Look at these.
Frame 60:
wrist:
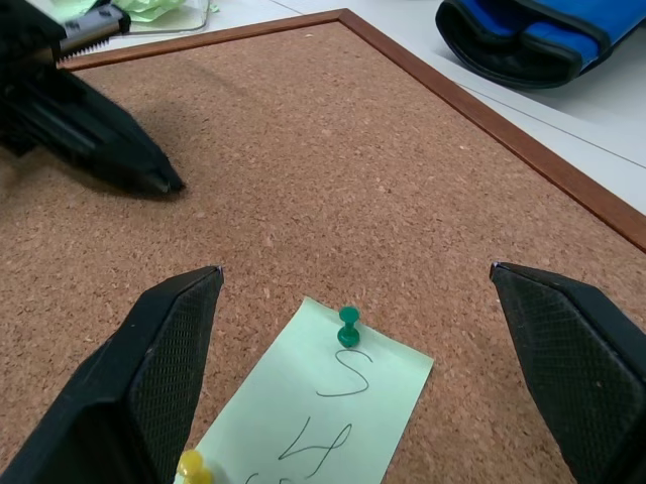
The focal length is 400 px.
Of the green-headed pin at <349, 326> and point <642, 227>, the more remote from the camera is point <642, 227>.
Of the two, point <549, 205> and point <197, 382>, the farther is point <549, 205>.
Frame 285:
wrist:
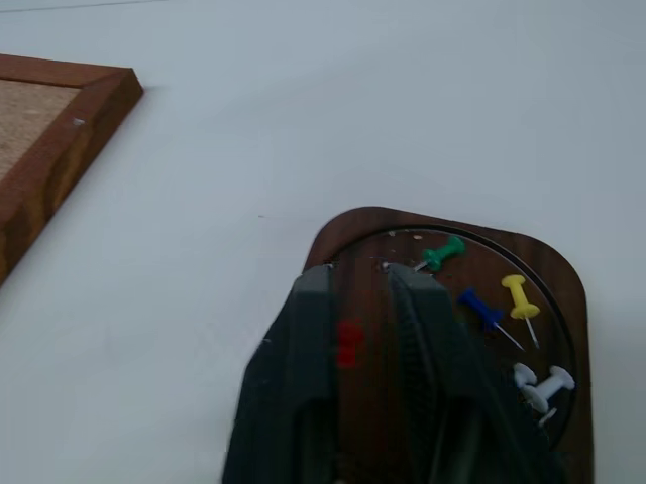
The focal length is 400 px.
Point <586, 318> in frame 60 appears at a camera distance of 7.0 cm.
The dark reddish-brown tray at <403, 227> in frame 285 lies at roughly 15.1 cm from the camera.
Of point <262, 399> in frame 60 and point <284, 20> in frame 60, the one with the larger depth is point <284, 20> in frame 60.
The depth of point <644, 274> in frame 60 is 15.5 cm.
